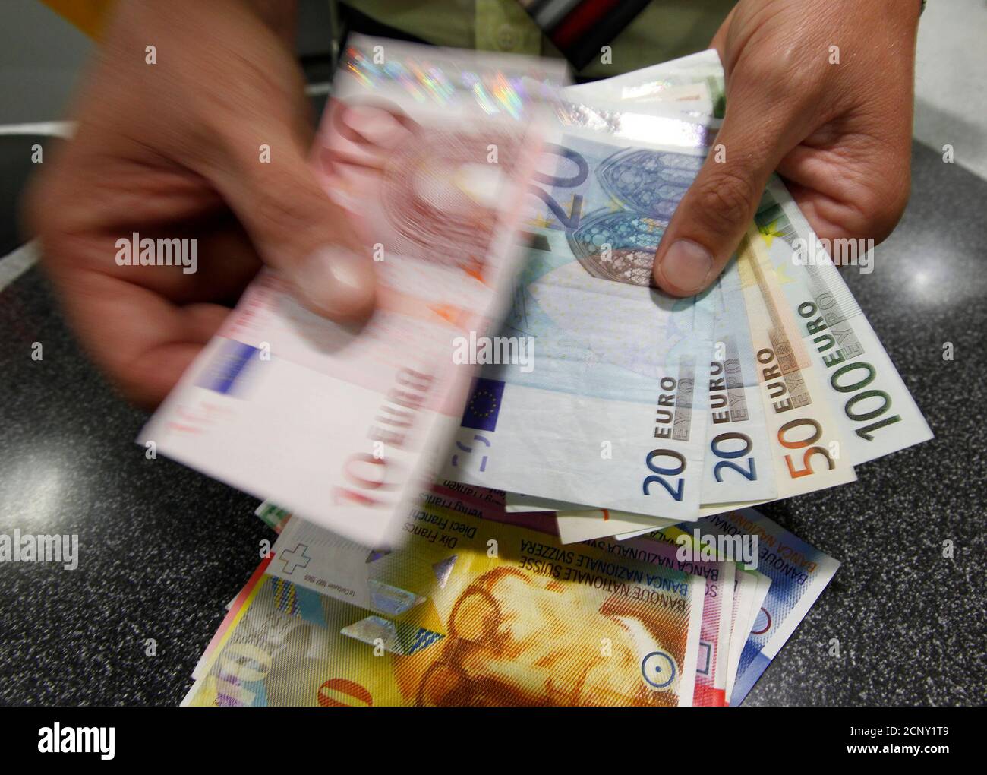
Query: Roughly how far is the 10 euro banknote near 428,273 from the spot at pixel 644,41 in the actual scene in millimeters? No need to be exact. Leave out the unit.
Result: 144
Query: How far is the 20 euro banknote near 597,332 from me, looking through this camera in millimeters? No need to be exact. Leave out the unit.
Result: 199
Query: What's the depth of the spot at pixel 421,96 in this frame in millimeters? No need to be exact. Leave out the unit.
Result: 204
